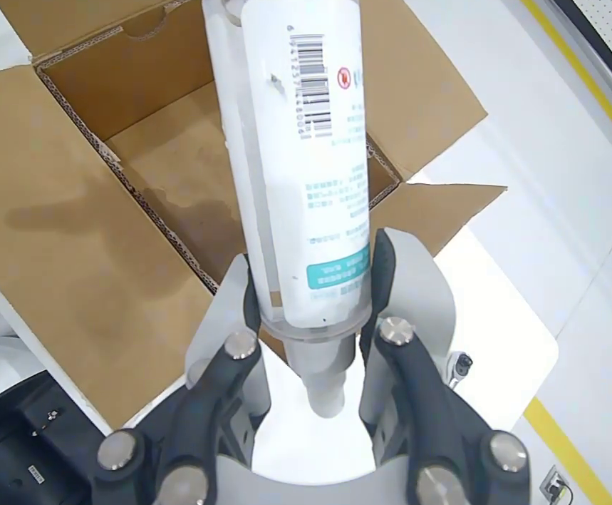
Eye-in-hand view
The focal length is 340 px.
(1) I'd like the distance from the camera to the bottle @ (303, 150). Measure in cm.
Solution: 8.3cm
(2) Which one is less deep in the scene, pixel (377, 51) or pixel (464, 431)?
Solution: pixel (464, 431)
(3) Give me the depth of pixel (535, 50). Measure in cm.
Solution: 161.9cm
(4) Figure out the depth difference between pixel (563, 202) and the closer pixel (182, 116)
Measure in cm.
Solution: 99.9cm
